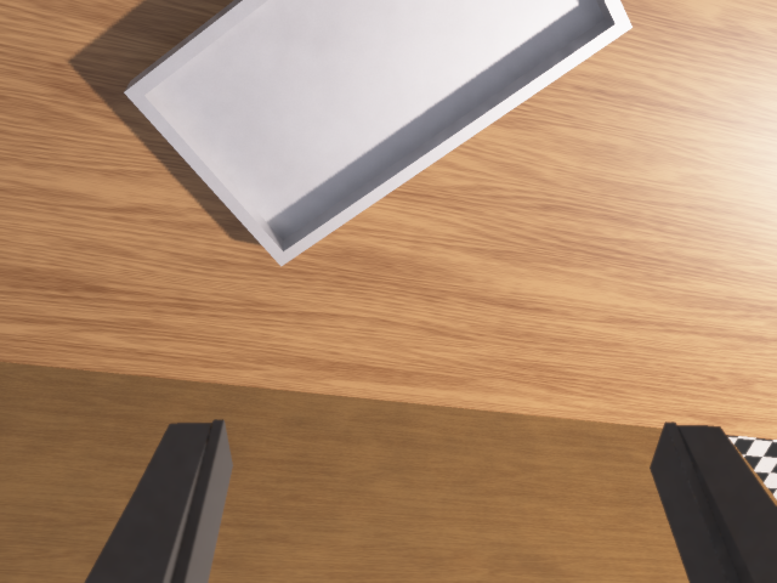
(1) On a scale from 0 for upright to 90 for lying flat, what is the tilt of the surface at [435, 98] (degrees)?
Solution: about 90°
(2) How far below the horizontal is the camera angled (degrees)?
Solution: about 58°
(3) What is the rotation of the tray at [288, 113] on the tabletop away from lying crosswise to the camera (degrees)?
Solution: about 34°
